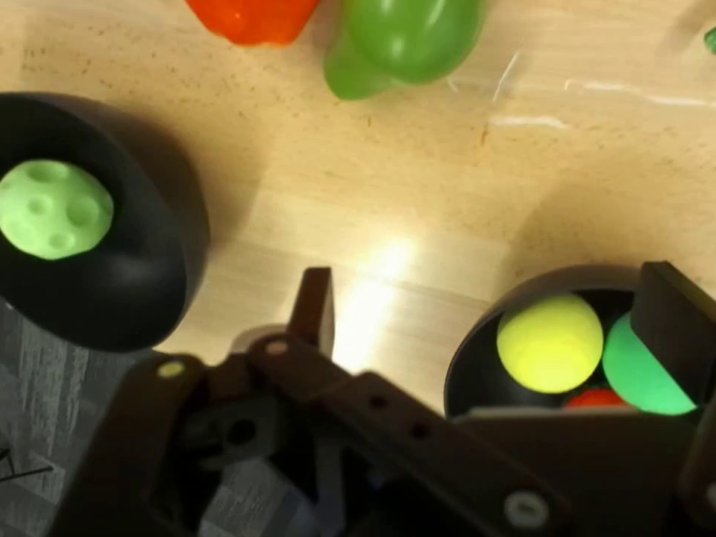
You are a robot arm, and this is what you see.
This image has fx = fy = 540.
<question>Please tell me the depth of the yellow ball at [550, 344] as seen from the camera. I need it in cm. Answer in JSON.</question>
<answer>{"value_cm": 28.0}</answer>
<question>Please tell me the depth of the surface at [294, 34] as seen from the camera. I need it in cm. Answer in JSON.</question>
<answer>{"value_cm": 27.1}</answer>
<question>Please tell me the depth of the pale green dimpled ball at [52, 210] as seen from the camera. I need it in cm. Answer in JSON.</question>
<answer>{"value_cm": 36.6}</answer>
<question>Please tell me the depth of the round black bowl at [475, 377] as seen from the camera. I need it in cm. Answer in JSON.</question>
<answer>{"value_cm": 33.4}</answer>
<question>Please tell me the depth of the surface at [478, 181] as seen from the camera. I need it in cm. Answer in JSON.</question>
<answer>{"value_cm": 31.2}</answer>
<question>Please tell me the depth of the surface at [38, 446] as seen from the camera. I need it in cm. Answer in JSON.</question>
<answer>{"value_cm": 227.7}</answer>
